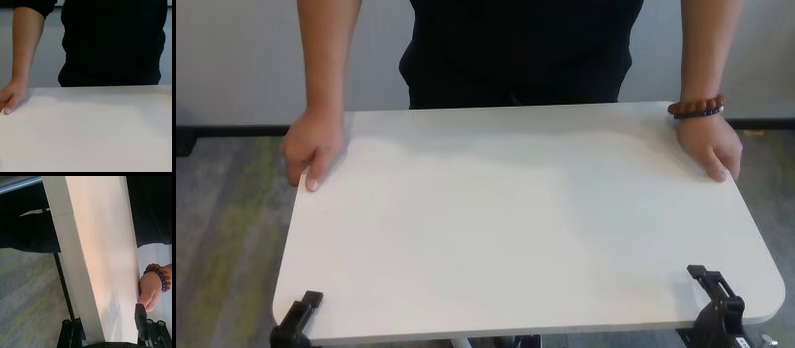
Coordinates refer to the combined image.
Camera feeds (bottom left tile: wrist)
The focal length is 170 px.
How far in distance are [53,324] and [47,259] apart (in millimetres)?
552

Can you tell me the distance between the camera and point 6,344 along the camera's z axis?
100.5cm

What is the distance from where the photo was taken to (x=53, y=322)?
1467 millimetres

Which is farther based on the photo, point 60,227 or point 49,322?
point 49,322

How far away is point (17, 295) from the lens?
1.13 metres

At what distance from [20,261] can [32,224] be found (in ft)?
1.67

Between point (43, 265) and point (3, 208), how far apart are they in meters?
0.69

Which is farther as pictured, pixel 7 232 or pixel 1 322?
pixel 1 322

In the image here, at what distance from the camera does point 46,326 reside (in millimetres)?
1367

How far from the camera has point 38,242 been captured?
75.2cm

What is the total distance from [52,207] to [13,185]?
9.98 inches

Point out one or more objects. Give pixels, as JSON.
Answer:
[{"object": "tabletop", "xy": [96, 235]}]

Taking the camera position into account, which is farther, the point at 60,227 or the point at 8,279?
the point at 8,279

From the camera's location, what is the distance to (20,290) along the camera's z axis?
3.795 feet

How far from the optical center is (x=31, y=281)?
1.27 meters

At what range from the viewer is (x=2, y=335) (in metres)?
0.99

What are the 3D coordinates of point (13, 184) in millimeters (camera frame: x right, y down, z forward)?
(-127, -136, 315)

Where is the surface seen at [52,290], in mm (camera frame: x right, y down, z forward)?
(-284, 239, 1500)
